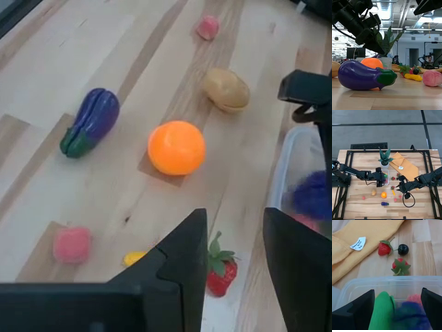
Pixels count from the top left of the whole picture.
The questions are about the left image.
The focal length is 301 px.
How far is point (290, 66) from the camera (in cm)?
43.3
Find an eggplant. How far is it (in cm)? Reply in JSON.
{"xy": [91, 121], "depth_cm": 26.8}
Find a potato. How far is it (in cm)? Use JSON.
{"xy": [225, 88], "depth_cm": 33.2}
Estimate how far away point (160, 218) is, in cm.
27.8
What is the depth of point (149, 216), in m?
0.276
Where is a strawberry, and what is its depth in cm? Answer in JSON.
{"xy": [222, 271], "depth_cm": 24.4}
